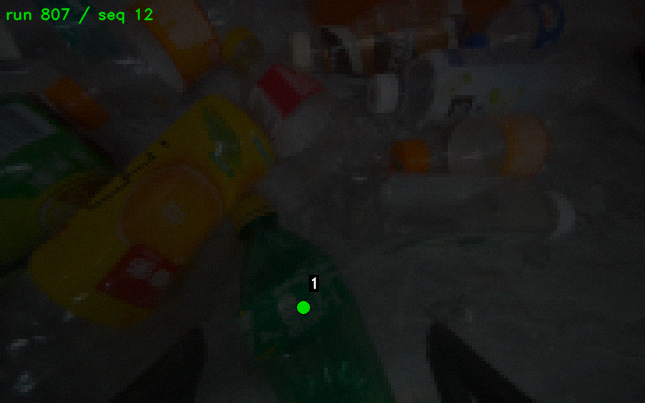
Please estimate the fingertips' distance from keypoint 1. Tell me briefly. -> The fingertips are 38mm from keypoint 1.
